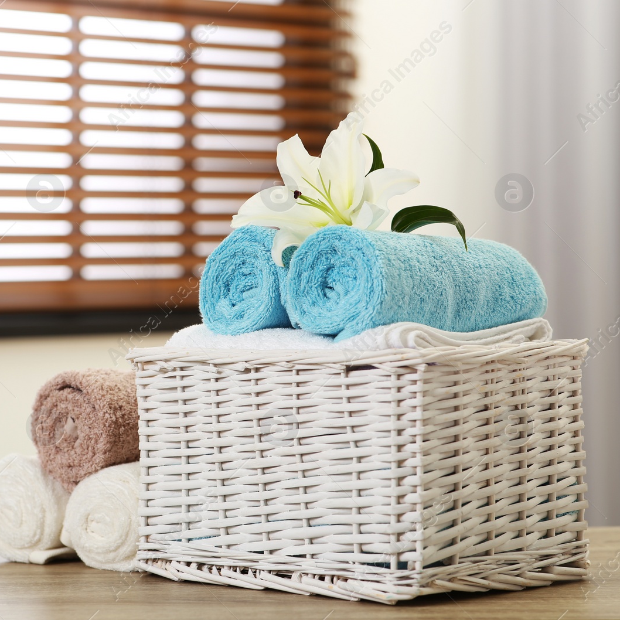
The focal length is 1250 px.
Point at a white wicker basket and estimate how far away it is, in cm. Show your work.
Position in the image: (362, 468)
Edges: (140, 465), (583, 472)
Span in pixels = sqrt((583 - 140)^2 + (472 - 465)^2) = 443 px
Actual span ≈ 37.4 cm
Distance from the camera = focal length * actual span / span in pixels = 1250 * 37.4 / 443 = 105.5 cm
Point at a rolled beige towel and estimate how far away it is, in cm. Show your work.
Position in the image: (85, 423)
Edges: (48, 474), (125, 371)
Span in pixels = sqrt((125 - 48)^2 + (474 - 371)^2) = 129 px
Actual span ≈ 12.1 cm
Distance from the camera = focal length * actual span / span in pixels = 1250 * 12.1 / 129 = 117.2 cm
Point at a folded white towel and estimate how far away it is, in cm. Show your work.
Position in the image: (363, 339)
Edges: (166, 344), (551, 333)
Span in pixels = sqrt((551 - 166)^2 + (344 - 333)^2) = 385 px
Actual span ≈ 33.1 cm
Distance from the camera = focal length * actual span / span in pixels = 1250 * 33.1 / 385 = 107.5 cm
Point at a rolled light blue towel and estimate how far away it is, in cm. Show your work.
Position in the image: (408, 282)
Edges: (286, 280), (542, 286)
Span in pixels = sqrt((542 - 286)^2 + (286 - 280)^2) = 256 px
Actual span ≈ 21.6 cm
Distance from the camera = focal length * actual span / span in pixels = 1250 * 21.6 / 256 = 105.5 cm
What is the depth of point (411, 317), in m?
1.03
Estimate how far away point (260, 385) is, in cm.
106.3
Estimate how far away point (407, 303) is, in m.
1.02
